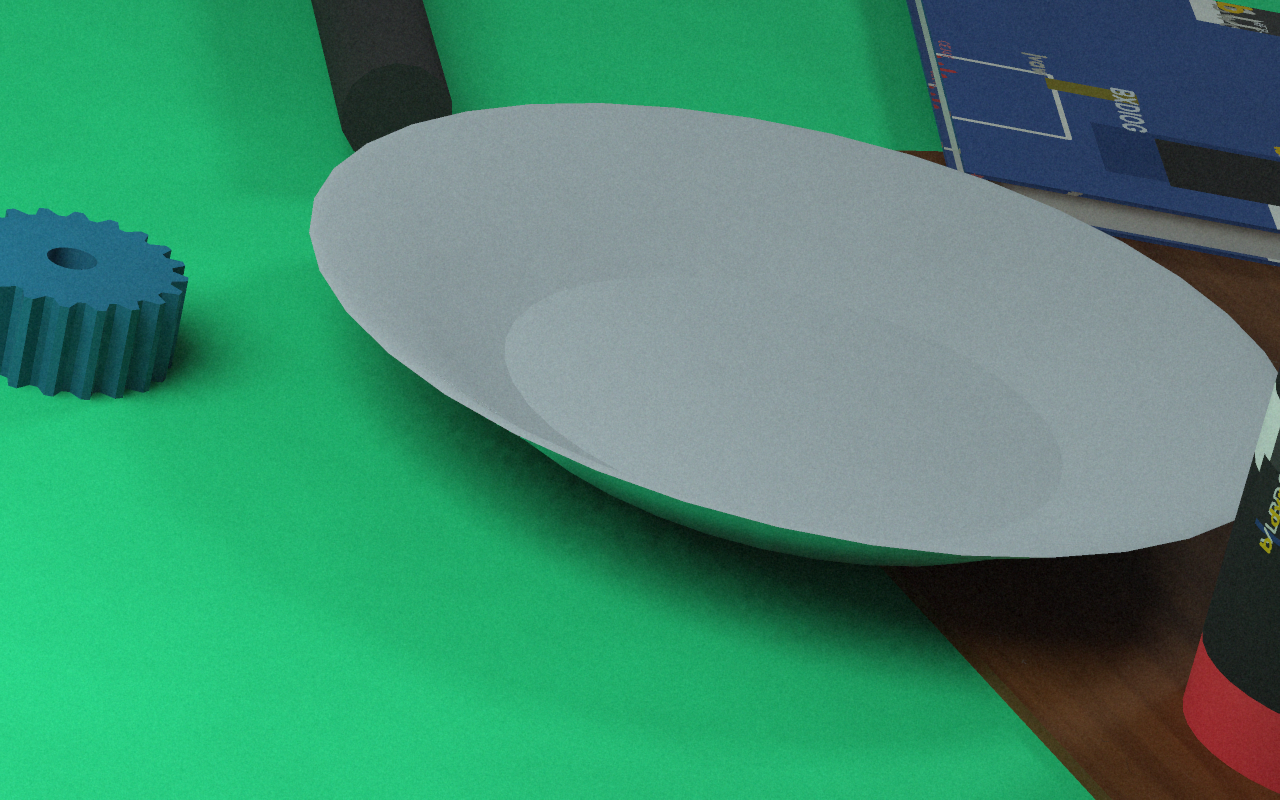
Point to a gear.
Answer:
(85,305)

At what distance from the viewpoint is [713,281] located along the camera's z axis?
3.581 ft

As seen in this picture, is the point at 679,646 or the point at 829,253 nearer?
the point at 679,646

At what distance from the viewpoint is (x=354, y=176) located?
3.443ft

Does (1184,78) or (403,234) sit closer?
(403,234)

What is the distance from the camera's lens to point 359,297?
0.998 m

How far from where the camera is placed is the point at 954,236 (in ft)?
3.642

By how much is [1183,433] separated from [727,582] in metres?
0.119

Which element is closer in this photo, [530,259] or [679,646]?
[679,646]

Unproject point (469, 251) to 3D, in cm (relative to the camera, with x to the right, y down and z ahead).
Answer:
(-3.5, -3.1, 106.2)

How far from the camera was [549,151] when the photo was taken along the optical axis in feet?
3.599

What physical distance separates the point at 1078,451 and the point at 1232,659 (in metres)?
0.113

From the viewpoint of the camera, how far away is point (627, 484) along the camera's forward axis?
95.1 centimetres

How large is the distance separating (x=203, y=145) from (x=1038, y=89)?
0.222 m

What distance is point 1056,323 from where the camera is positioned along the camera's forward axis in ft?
3.575

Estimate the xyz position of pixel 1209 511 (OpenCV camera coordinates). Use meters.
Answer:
(0.111, 0.022, 0.993)

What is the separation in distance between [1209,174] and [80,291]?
323 mm

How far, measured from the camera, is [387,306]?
1.010 metres
